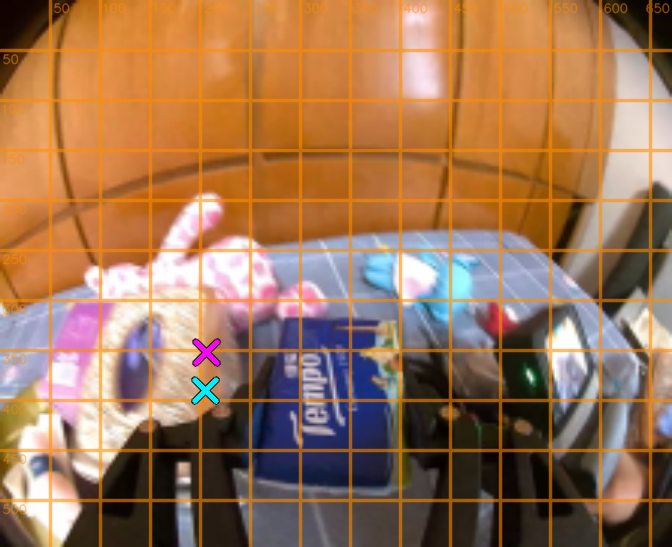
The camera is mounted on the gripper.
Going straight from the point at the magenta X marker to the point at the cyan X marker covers 0.030 m.
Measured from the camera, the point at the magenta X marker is 0.160 m away.
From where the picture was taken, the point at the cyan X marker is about 0.138 m away.
